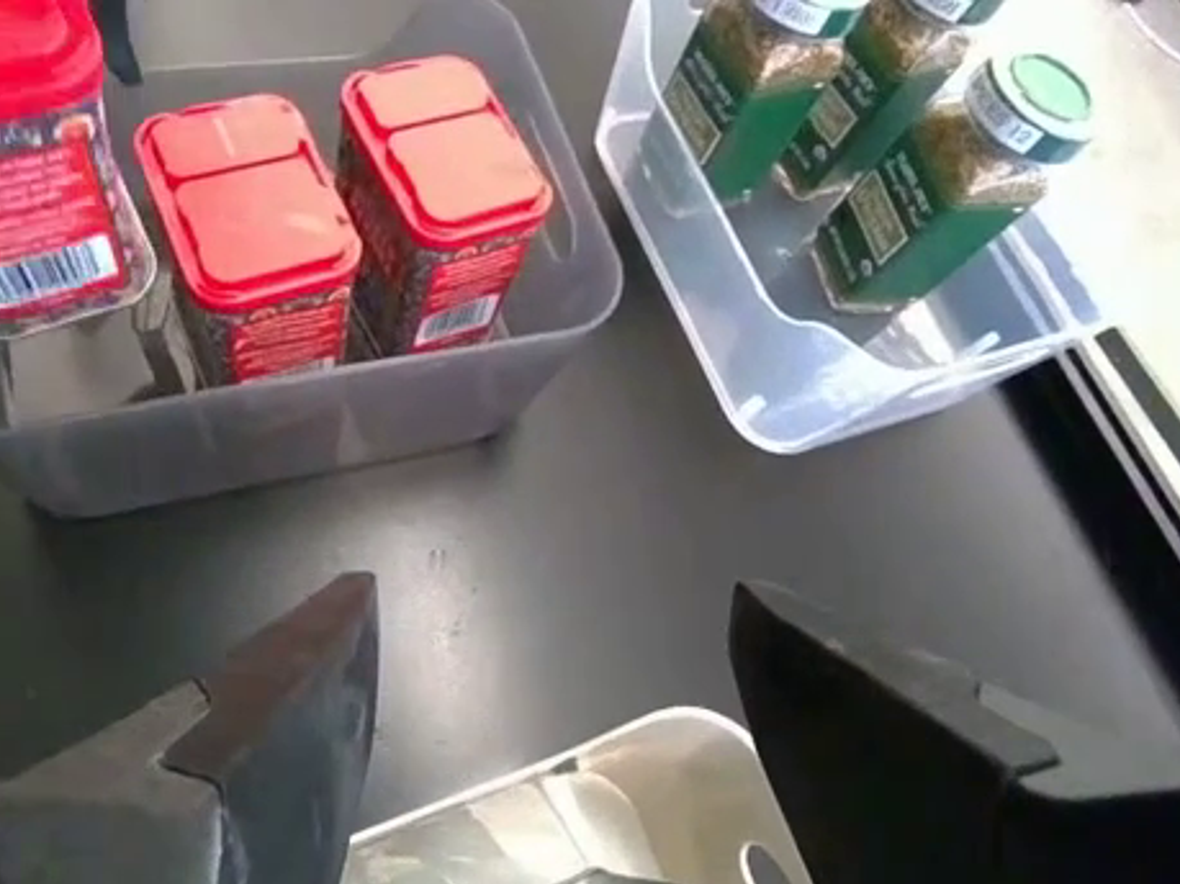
the green-lidded jar at (955, 181) camera distance: 12 inches.
required jaw opening for the green-lidded jar at (955, 181): 2 inches.
